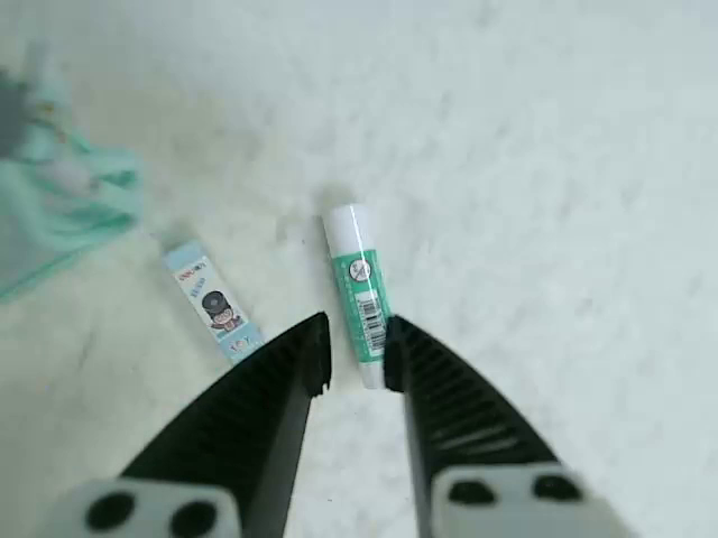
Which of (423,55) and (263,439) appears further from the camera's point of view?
(423,55)

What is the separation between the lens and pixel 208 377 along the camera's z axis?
0.23 m

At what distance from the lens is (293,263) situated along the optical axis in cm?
23.3

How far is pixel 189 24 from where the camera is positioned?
0.24 metres

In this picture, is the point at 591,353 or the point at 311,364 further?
the point at 591,353

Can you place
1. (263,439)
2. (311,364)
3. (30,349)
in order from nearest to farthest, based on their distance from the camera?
(263,439)
(311,364)
(30,349)

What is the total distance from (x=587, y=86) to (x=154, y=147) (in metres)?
0.21

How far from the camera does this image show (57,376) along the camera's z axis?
22.3 centimetres

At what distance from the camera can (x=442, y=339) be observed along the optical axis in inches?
9.30

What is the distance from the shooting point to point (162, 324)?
0.23 metres

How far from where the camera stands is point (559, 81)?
0.25 meters

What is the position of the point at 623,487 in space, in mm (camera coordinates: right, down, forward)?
(118, 102, 238)

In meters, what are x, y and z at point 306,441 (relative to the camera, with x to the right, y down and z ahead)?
(-0.029, 0.078, 0.229)

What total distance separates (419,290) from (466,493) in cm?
16.3

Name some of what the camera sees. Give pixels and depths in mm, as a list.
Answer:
- small blue-sleeved eraser (214, 304): 227 mm
- green-and-white glue stick (359, 291): 227 mm

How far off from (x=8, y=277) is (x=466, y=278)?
20.4 centimetres

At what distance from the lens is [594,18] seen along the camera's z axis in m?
0.25

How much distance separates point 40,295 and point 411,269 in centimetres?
16.5
